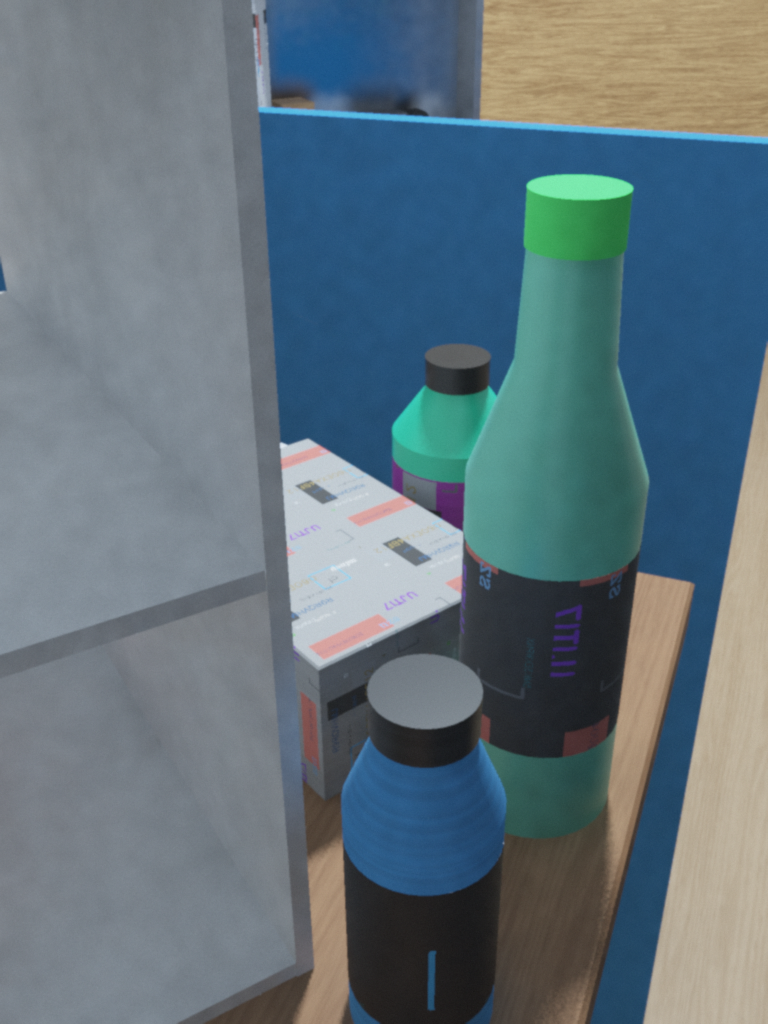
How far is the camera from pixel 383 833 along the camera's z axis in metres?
0.277

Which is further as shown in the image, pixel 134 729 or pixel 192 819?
pixel 134 729

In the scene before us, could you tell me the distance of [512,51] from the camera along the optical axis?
11.711ft

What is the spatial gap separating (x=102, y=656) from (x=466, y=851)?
25.5 centimetres

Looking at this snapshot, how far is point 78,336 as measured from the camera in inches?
14.56

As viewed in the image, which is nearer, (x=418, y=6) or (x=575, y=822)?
(x=575, y=822)

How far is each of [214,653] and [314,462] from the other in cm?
20.1

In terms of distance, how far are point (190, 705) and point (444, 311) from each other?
51.3 centimetres

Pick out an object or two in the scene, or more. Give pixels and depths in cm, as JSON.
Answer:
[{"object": "bottle", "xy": [423, 850], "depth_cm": 27.4}]

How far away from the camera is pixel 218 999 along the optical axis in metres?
0.332

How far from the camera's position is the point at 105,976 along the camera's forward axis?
339 millimetres

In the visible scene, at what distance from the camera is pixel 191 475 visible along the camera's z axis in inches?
11.77

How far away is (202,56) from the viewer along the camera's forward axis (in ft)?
0.708

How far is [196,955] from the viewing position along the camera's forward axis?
0.346 metres

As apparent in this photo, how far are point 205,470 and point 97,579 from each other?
0.043 m

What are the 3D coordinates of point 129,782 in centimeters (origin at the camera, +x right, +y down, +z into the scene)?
(-9.9, 10.5, 41.3)

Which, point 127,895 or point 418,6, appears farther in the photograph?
point 418,6

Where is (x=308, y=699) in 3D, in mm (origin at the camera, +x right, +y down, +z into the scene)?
(-28, 69, 394)
